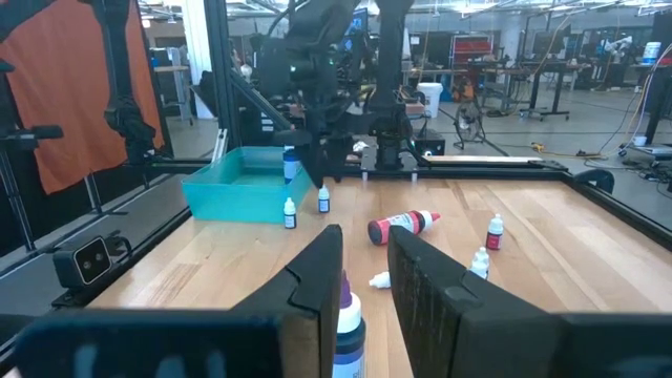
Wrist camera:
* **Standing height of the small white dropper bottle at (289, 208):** 3.6 centimeters.
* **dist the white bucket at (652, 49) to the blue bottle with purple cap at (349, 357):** 455.0 centimeters.
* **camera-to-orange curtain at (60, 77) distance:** 187.8 centimeters.
